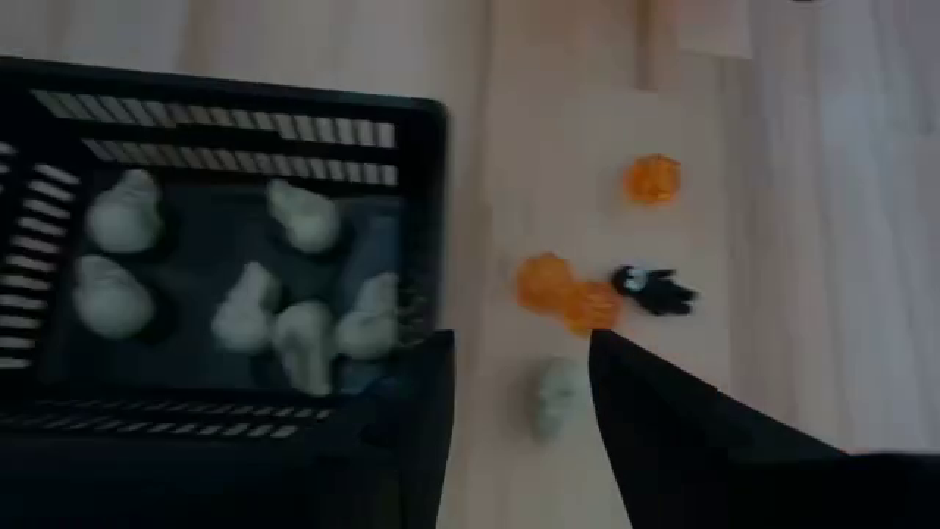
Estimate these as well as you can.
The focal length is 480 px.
Stitching this image onto the right end of a panorama, would the orange pumpkin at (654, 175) sit nearer the stitch line than the far edge?
No

In top-left-origin pixel coordinates, would checking whether the y of the orange ball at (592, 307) exceeds the y of the orange pumpkin return true?
Yes

